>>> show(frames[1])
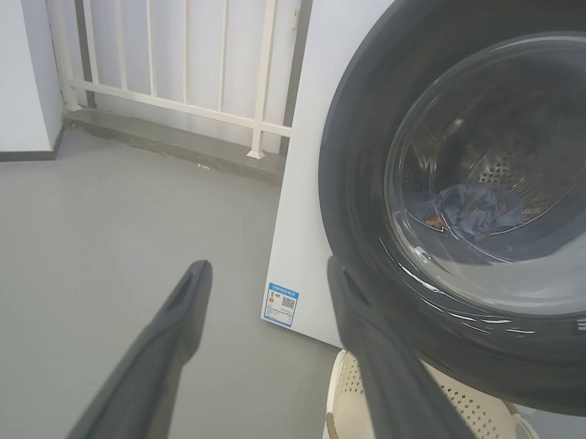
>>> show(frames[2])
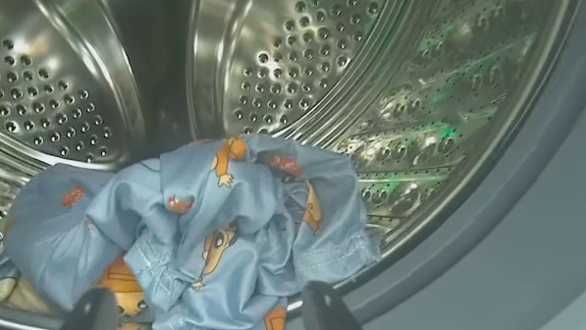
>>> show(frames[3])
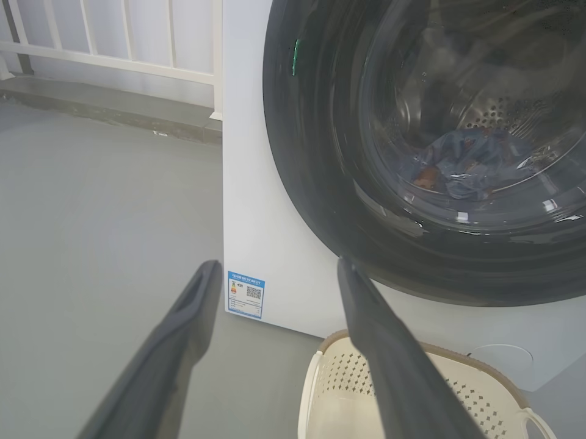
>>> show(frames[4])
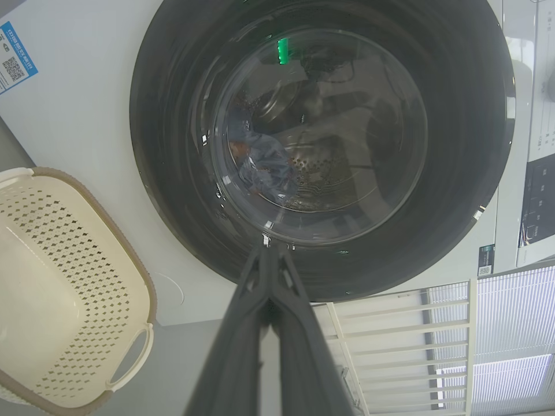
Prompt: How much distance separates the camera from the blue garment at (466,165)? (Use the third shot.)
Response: 43.0 cm

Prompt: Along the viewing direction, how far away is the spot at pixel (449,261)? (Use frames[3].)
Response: 35.8 cm

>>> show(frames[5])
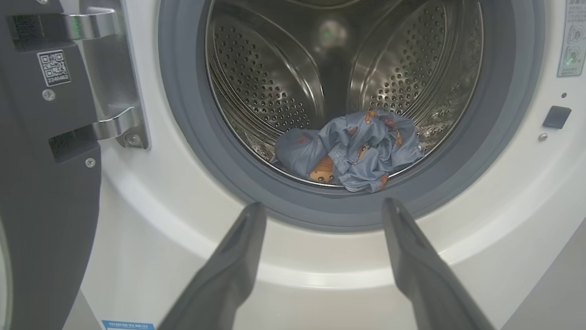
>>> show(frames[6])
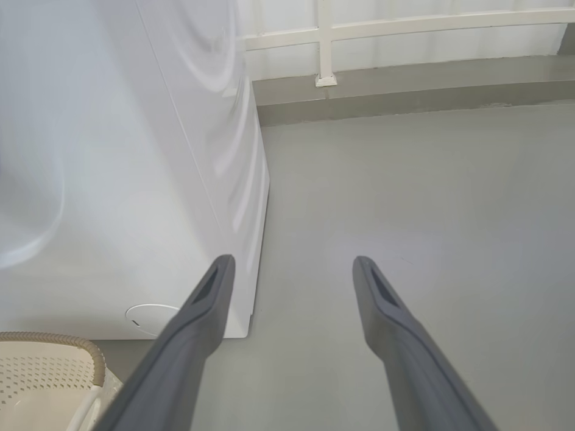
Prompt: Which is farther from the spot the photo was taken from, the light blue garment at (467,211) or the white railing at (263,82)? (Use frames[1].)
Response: The white railing

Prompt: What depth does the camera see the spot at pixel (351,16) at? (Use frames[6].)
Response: 103.7 cm

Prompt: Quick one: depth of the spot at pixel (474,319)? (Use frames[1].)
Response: 46.5 cm

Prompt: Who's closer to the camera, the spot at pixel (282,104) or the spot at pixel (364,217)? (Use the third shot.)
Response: The spot at pixel (282,104)

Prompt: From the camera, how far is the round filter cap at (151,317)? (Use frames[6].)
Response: 41.4 cm

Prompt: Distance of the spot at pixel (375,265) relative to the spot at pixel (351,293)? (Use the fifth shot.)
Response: 4.6 cm

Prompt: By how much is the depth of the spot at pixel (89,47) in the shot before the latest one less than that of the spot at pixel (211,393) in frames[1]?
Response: 28.1 cm

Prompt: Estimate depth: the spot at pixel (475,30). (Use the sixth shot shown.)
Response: 108.4 cm

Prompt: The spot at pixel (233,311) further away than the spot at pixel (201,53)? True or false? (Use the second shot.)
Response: False

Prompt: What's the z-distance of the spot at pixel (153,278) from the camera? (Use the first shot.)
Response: 75.3 cm

